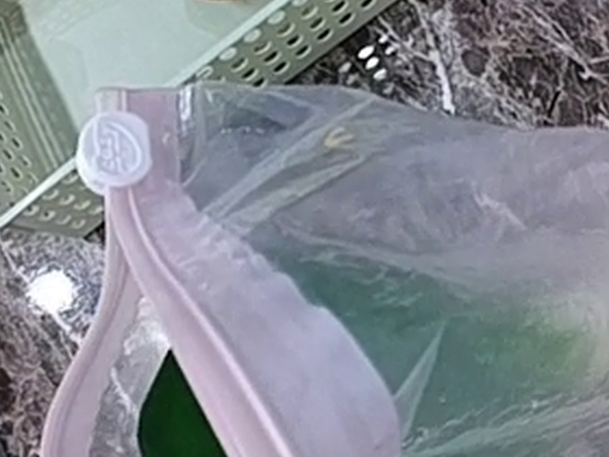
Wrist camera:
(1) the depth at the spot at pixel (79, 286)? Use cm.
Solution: 44.0 centimeters.
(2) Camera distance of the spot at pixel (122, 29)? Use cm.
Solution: 46.3 centimeters.
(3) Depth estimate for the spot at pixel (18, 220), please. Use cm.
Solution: 37.4 centimeters.
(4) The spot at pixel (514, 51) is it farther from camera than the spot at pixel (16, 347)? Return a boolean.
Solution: False
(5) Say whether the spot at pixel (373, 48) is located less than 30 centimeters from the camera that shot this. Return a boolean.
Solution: False
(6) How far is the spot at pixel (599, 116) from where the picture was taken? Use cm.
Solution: 36.3 centimeters.
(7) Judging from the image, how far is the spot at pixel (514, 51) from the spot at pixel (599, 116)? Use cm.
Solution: 5.9 centimeters.
